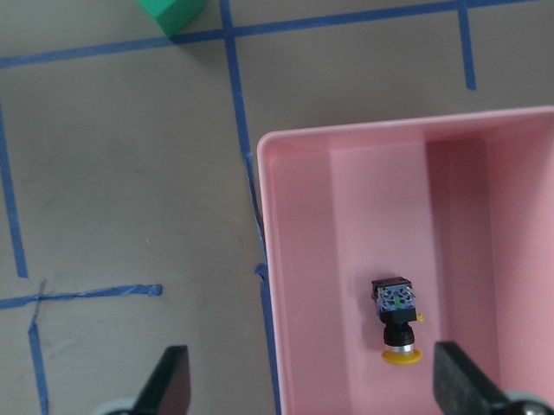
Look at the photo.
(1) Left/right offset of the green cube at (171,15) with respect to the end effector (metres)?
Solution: Left: 0.110 metres.
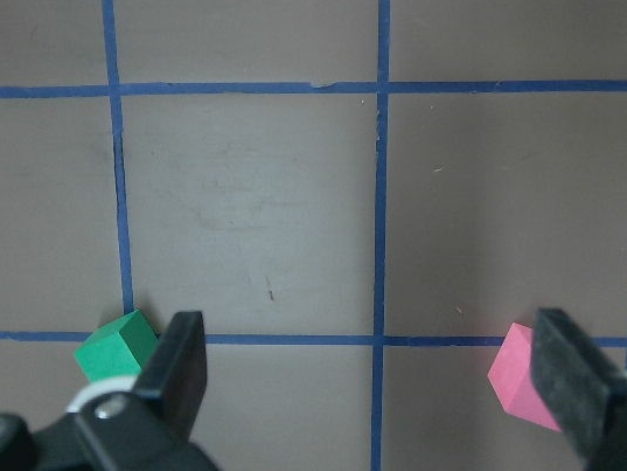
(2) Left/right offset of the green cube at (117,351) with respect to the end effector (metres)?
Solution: Left: 0.203 metres.
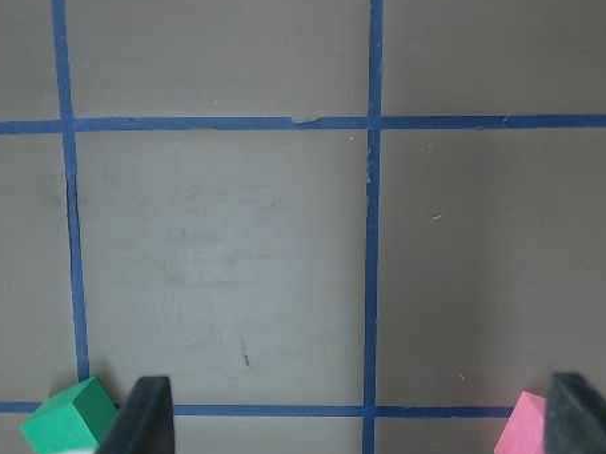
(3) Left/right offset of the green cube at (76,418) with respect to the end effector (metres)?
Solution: Left: 0.199 metres.
